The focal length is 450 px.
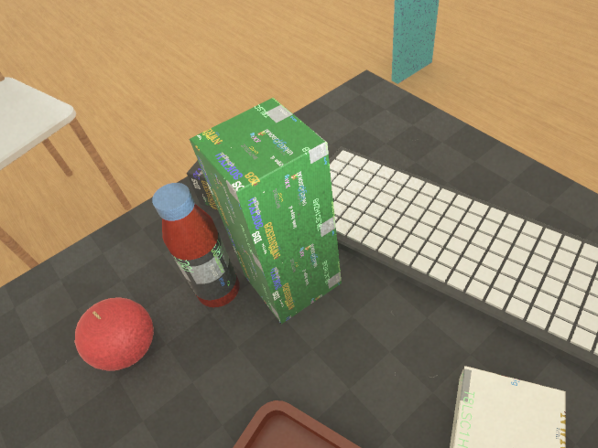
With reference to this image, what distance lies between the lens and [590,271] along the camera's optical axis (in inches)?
16.38

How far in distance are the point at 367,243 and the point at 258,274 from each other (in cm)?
13.0

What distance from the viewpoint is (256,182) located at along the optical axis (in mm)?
304

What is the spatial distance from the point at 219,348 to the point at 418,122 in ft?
1.280

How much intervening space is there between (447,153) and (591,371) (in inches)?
11.58

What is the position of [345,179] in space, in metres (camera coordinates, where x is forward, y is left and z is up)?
(0.533, -0.055, 0.052)

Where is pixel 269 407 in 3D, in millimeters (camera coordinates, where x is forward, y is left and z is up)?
(378, 24, -153)

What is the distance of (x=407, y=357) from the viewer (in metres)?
0.404

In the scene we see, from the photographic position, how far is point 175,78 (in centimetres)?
238.7

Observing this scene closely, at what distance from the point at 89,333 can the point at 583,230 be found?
1.616 feet

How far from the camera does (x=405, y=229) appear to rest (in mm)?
476

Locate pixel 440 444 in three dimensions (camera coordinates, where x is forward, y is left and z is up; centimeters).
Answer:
(35.5, -11.4, -17.8)

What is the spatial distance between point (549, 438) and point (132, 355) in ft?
1.131

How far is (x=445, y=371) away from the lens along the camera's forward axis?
392mm

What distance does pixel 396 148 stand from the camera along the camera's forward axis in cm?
58.0

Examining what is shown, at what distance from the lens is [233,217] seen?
1.158 ft

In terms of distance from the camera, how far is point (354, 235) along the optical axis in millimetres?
479
